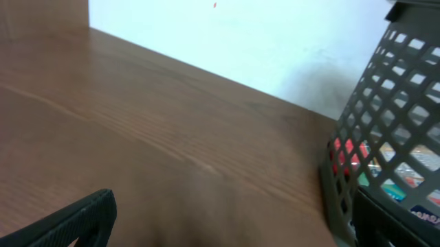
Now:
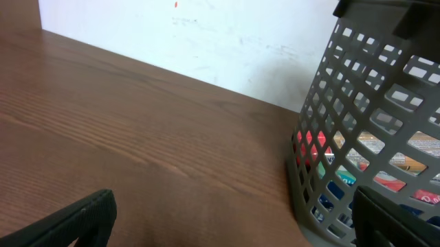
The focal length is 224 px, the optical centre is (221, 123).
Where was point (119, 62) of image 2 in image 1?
[157, 60]
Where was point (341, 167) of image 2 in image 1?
[388, 180]
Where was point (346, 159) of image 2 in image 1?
[396, 173]
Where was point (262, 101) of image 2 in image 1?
[295, 105]
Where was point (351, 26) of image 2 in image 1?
[407, 32]
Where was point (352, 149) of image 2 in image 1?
[403, 164]
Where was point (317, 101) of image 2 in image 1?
[361, 110]
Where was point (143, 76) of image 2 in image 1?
[179, 74]
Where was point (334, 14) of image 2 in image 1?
[386, 18]
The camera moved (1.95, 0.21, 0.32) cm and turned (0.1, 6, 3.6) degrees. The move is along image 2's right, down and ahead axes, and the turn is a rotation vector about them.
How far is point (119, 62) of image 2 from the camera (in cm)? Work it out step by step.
In image 1: (157, 60)
Lens distortion: small
With the camera's turn undone = (157, 60) rotated by (-0.1, -6, -3.6) degrees = (127, 63)
Parallax in x = 127 − 119 = 8 px, too small to triangulate
Estimated depth ≈ 56.3 cm
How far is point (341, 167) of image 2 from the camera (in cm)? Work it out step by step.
In image 1: (388, 180)
Lens distortion: small
With the camera's turn undone = (388, 180) rotated by (-0.1, -6, -3.6) degrees = (357, 167)
Parallax in x = 357 − 341 = 16 px
Pixels from centre = 357 − 221 = 136 px
Depth = (focal length × move right − pixels from centre × move ahead) ÷ parallax = (224 × 1.95 − 136 × 0.32) ÷ 16 = (436.8 − 43.52) ÷ 16 = 393.28 ÷ 16 = 24.6 cm
